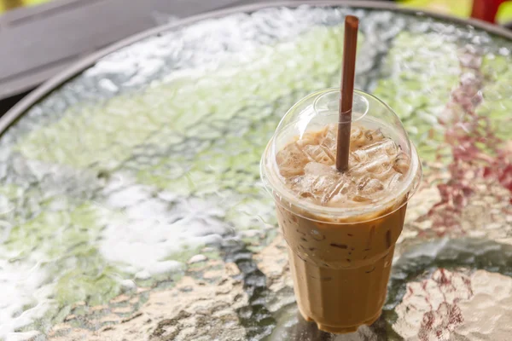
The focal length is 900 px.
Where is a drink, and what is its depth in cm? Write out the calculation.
Position in the image: (340, 205)
Endpoints: (335, 89), (342, 332)
Size in the image = √((342 - 335)² + (332 - 89)²) = 243 px
Real size ≈ 15.6 cm
Distance = focal length × real size / size in the image = 900 × 15.6 / 243 = 57.8 cm
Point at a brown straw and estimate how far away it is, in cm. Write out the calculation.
Position in the image: (346, 90)
Endpoints: (341, 170), (352, 15)
Size in the image = √((352 - 341)² + (170 - 15)²) = 155 px
Real size ≈ 9.4 cm
Distance = focal length × real size / size in the image = 900 × 9.4 / 155 = 54.6 cm
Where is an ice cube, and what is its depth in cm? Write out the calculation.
Position in the image: (371, 166)
Endpoints: (351, 174), (391, 159)
Size in the image = √((391 - 351)² + (174 - 159)²) = 43 px
Real size ≈ 2.7 cm
Distance = focal length × real size / size in the image = 900 × 2.7 / 43 = 56.5 cm
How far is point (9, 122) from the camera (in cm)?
83.5
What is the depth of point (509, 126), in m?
0.781
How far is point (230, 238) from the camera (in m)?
0.710
